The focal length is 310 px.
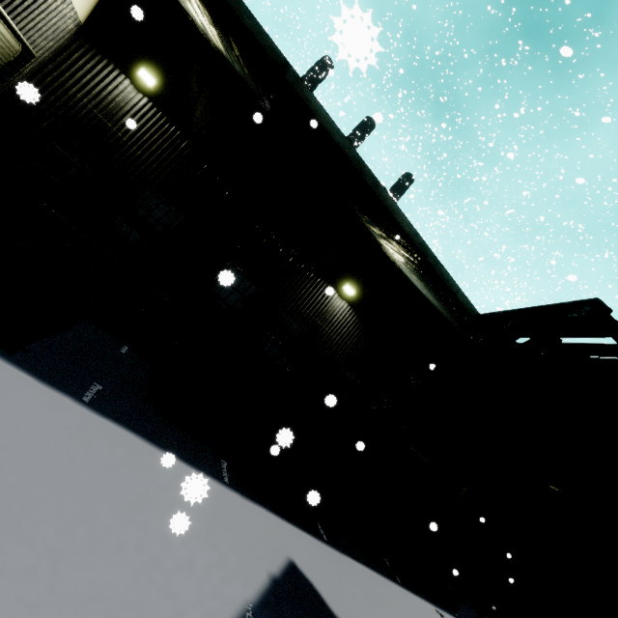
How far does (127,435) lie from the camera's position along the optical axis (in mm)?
4344

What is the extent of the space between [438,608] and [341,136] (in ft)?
34.7

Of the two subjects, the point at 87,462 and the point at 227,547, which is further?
the point at 227,547

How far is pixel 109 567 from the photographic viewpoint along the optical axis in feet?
8.68

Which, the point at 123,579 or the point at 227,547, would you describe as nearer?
the point at 123,579

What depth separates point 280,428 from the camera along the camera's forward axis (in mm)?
6055

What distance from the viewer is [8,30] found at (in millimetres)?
7211

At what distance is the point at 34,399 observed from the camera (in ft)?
11.9

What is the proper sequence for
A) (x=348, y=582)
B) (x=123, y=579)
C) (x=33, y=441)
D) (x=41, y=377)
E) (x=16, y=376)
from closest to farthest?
(x=123, y=579), (x=33, y=441), (x=16, y=376), (x=41, y=377), (x=348, y=582)

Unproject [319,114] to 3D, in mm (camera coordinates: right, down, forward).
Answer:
(159, -3053, 4848)

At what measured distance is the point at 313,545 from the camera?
219 inches

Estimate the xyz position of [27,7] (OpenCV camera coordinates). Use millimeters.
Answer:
(-6259, -6710, 6871)

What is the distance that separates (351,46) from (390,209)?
5151 mm

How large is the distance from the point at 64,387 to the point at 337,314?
9.31m

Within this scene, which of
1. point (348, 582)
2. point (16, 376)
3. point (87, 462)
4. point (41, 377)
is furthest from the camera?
point (348, 582)

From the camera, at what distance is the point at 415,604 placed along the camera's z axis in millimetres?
6613

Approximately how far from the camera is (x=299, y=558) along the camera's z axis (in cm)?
488

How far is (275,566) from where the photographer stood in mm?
4270

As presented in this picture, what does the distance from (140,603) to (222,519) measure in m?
1.80

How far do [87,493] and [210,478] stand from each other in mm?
2180

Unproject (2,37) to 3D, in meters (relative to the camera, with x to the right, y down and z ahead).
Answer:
(-7.08, -6.27, 7.13)

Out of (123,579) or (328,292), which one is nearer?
(123,579)

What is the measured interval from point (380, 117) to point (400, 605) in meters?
8.89
